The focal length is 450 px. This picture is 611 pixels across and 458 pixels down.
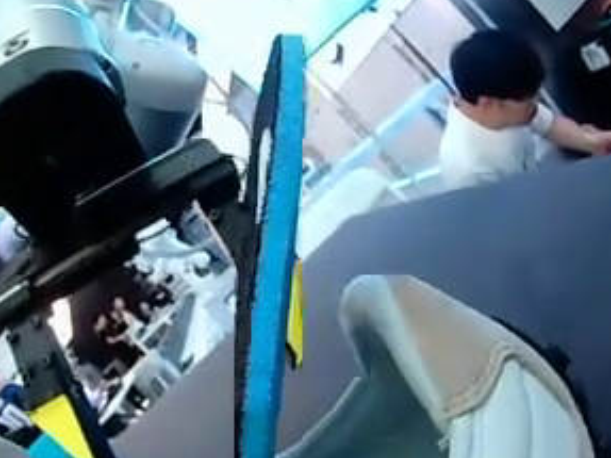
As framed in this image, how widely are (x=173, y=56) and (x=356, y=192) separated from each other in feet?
4.435

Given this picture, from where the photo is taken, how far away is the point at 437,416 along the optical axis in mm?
84

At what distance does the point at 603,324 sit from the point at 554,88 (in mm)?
1743

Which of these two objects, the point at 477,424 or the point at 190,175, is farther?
the point at 190,175

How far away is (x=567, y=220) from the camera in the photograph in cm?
30.3

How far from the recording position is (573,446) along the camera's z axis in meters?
0.086

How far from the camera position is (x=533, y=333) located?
0.233m

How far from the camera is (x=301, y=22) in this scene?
1.514 m

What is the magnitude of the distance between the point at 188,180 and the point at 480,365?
148 millimetres

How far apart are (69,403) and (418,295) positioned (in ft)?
0.447

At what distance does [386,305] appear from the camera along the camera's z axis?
10.3cm

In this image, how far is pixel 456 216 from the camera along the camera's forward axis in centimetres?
50.5

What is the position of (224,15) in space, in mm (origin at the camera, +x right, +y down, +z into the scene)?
(-264, -808, 1538)

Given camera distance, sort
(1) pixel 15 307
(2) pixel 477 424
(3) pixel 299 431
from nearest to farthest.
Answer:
(2) pixel 477 424, (1) pixel 15 307, (3) pixel 299 431

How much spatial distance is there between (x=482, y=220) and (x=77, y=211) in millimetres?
370

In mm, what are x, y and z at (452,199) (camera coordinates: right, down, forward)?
(192, -44, 569)

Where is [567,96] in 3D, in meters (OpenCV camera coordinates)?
(1.079, -0.585, 1.574)

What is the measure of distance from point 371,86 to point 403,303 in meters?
4.204

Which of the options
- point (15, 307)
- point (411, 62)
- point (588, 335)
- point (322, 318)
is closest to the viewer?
point (15, 307)

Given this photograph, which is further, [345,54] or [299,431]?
[345,54]

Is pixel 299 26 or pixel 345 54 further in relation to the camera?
pixel 345 54

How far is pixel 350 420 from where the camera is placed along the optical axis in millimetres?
133

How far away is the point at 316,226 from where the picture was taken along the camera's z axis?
63.73 inches
